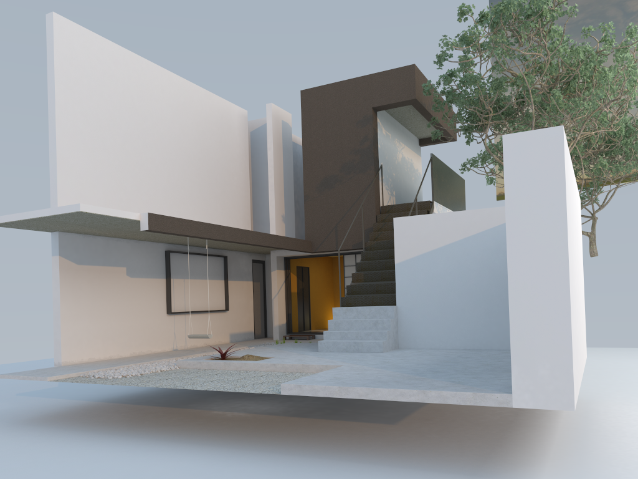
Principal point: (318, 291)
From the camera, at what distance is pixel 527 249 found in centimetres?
469

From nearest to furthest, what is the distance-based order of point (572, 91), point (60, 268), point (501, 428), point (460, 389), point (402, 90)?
1. point (460, 389)
2. point (501, 428)
3. point (60, 268)
4. point (572, 91)
5. point (402, 90)

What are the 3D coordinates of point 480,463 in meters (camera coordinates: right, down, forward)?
(1.55, 1.65, 5.29)

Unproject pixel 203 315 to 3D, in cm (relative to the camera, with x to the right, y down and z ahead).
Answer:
(-255, 52, 1215)

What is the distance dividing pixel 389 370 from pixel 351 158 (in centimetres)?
676

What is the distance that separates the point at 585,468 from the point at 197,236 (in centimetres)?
651

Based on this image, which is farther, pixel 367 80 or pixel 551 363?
pixel 367 80

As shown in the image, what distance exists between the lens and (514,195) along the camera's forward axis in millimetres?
4733

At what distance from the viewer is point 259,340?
13.5 m

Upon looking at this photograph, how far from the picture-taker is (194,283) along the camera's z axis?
11.9 meters

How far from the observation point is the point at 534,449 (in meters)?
5.72

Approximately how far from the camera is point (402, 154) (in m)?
13.7

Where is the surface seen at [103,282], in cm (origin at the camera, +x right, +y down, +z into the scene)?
(-382, -15, 973)

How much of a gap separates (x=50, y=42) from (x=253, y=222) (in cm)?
663

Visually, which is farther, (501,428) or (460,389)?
(501,428)

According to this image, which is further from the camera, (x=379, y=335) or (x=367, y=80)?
(x=367, y=80)

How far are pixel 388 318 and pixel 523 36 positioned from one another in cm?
492

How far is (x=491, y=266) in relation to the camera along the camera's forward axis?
8722 millimetres

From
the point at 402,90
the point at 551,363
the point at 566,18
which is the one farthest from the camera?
the point at 566,18

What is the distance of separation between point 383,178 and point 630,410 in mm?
7034

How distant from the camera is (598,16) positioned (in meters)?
20.3

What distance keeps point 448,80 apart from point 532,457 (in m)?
7.47

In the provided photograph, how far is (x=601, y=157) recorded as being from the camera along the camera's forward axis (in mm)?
14494
